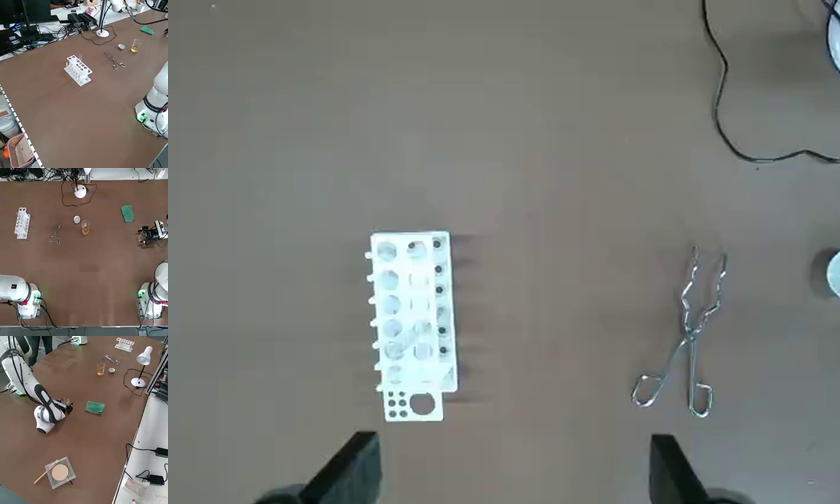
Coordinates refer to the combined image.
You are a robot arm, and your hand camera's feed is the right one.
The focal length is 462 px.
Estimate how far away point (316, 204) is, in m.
0.602
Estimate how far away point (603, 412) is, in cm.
64.7
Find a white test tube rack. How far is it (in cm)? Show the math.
Location: (413, 326)
Endpoints: (407, 232), (417, 421)
Span in the image = sqrt((417 - 407)^2 + (421 - 232)^2) = 189 px
Actual span: about 22.1 cm
Depth = focal length * actual span / span in the image = 462 * 22.1 / 189 = 54.0 cm
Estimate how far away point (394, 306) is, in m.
0.535
